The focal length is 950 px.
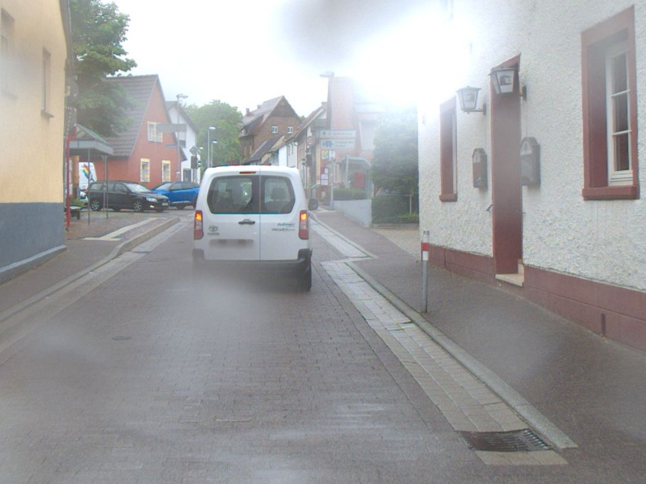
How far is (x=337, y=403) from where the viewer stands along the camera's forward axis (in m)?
7.10

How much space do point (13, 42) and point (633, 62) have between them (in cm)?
992

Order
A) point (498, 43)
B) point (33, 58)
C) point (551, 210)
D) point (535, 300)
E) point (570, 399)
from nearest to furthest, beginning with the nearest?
1. point (570, 399)
2. point (551, 210)
3. point (535, 300)
4. point (498, 43)
5. point (33, 58)

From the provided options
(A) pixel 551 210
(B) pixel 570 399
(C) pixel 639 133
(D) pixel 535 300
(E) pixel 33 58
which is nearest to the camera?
(B) pixel 570 399

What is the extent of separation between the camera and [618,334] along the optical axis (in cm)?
908

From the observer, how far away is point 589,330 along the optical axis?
9.64 metres

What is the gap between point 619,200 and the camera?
29.3ft

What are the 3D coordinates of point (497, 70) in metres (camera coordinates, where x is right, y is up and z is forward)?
(2.41, 2.27, 13.28)

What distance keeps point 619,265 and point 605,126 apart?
1417 millimetres

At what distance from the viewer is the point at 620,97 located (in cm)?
949

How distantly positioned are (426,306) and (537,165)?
2037 mm

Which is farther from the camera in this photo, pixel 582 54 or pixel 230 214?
pixel 230 214

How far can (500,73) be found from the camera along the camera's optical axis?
1133cm

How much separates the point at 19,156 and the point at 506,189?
786 centimetres

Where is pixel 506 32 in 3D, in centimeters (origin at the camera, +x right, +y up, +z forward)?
(242, 266, 1267)

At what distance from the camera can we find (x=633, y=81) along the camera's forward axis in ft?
29.9

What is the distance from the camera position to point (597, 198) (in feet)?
31.1

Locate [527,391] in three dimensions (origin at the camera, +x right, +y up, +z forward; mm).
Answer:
(1525, -1064, 7269)

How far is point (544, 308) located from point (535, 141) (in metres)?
1.85

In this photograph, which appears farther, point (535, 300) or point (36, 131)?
point (36, 131)

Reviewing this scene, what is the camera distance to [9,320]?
33.8 ft

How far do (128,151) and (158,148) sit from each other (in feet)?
13.3

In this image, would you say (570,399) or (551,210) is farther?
(551,210)
